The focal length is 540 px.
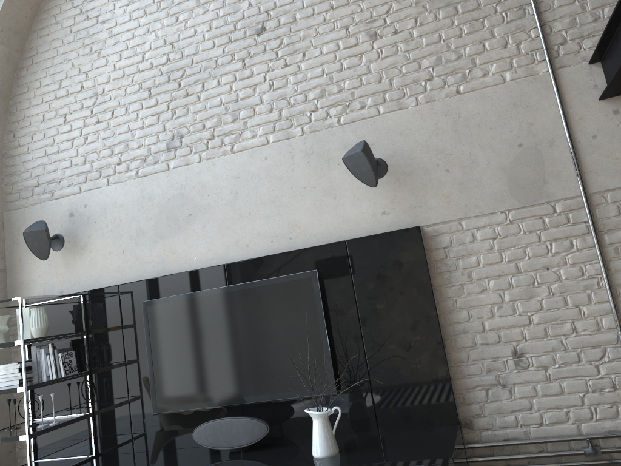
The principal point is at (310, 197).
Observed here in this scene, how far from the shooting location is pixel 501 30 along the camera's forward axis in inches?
134

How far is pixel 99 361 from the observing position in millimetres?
3913

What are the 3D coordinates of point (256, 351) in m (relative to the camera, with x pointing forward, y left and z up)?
(3.48, 0.35, -0.99)

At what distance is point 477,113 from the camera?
3391mm

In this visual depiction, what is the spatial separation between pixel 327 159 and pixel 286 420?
1.71m

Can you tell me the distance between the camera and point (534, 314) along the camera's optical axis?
10.3ft

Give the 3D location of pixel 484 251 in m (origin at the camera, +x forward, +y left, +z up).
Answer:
(3.27, -1.06, -0.33)

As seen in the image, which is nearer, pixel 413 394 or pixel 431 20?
pixel 413 394

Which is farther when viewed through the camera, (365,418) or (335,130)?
(335,130)

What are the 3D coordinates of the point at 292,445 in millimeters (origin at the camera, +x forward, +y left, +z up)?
(3230, 111, -1489)

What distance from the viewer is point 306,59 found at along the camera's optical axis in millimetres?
3822

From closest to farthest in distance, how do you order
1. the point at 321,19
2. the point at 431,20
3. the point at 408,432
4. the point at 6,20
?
the point at 408,432
the point at 431,20
the point at 321,19
the point at 6,20

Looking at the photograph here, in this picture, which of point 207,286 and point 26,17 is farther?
point 26,17

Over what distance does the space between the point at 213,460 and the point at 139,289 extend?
1319mm

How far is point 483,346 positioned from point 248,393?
150 cm

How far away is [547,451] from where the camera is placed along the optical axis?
3.03m

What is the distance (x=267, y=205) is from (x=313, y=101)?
80 centimetres

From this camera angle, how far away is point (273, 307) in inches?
137

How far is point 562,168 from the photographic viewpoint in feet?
10.5

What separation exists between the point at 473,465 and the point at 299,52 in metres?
2.89

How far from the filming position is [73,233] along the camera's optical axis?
13.9 ft

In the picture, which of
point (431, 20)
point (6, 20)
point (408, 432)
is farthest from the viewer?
point (6, 20)

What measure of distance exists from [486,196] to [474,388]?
1147mm
